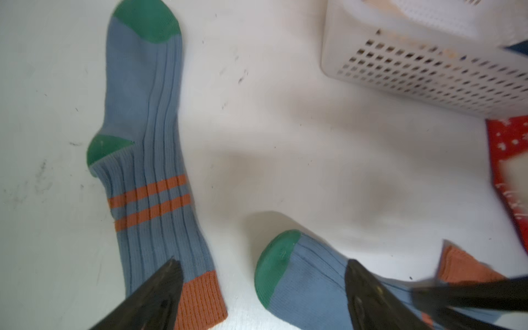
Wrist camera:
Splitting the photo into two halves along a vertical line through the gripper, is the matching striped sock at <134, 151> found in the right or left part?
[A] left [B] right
[A] left

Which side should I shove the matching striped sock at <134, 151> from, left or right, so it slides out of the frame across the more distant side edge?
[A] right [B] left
[B] left

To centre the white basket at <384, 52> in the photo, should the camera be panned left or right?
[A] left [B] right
[B] right

